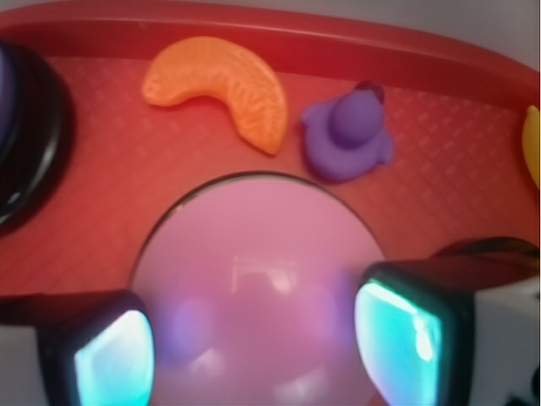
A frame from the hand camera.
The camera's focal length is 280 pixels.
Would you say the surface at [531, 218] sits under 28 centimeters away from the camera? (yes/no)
Yes
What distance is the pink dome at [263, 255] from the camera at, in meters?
Approximately 0.075 meters
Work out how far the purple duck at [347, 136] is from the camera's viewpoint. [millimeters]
Approximately 93 millimeters
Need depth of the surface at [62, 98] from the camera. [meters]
Approximately 0.105 meters
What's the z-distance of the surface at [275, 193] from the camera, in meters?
Approximately 0.078 meters
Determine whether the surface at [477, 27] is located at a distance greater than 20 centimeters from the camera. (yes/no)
No
